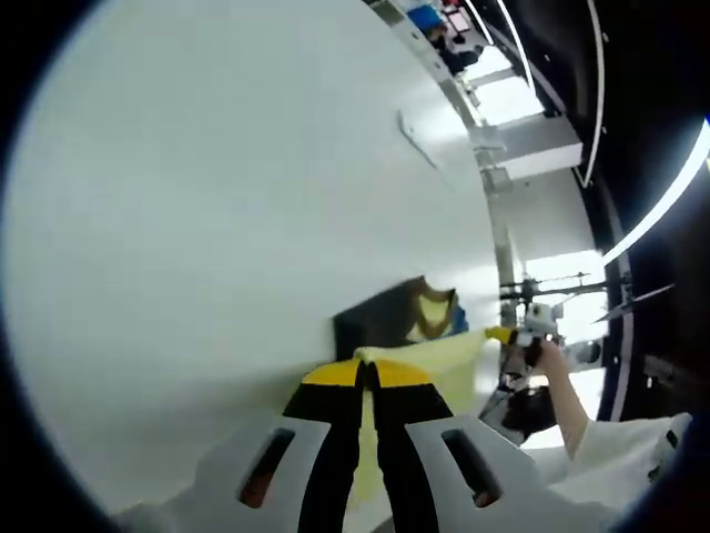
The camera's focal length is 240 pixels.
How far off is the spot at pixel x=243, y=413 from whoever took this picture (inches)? Approximately 3.9 in
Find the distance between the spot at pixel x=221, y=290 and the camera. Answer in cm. Approximately 10.9 cm
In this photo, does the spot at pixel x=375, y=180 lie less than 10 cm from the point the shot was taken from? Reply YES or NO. NO
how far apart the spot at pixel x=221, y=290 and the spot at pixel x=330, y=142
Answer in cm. Approximately 15.6 cm
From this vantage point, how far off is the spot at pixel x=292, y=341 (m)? Approximately 0.138 m
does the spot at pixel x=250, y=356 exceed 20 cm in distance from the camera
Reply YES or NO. NO
